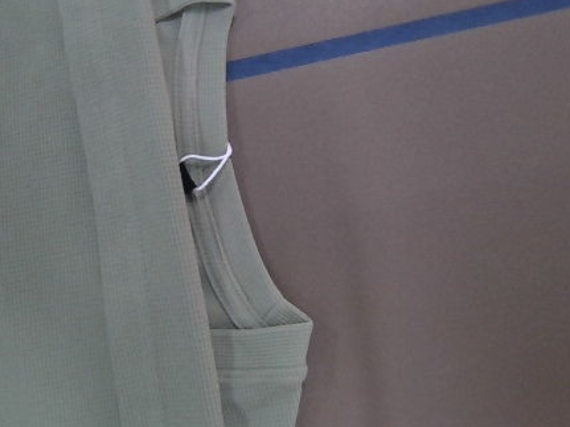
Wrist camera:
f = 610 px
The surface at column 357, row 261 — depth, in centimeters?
~28.9 cm.

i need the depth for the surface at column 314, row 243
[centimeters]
~29.0 cm.

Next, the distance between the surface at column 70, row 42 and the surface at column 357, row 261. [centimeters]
~17.6 cm.

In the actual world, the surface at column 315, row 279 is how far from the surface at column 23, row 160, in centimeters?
~15.4 cm.

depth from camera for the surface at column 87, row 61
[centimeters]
~29.3 cm.

